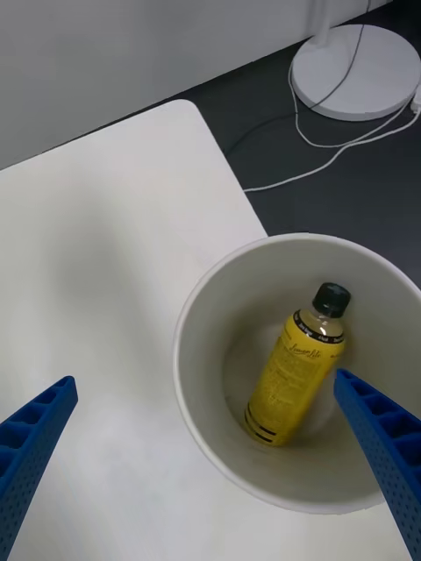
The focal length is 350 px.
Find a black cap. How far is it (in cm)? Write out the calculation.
Pixel: (329, 299)
Opposite edges: (317, 292), (346, 307)
Span in pixels = sqrt((346 - 317)**2 + (307 - 292)**2) = 33 px
Physical span ~ 3.0 cm
Depth = focal length * physical span / span in pixels = 350 * 3.0 / 33 = 31.8 cm
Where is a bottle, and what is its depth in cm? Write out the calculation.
Pixel: (307, 347)
Opposite edges: (273, 350), (325, 376)
Span in pixels = sqrt((325 - 273)**2 + (376 - 350)**2) = 58 px
Physical span ~ 5.8 cm
Depth = focal length * physical span / span in pixels = 350 * 5.8 / 58 = 35.0 cm
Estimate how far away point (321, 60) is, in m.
1.59
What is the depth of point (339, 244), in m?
0.29
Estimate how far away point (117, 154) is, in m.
0.65
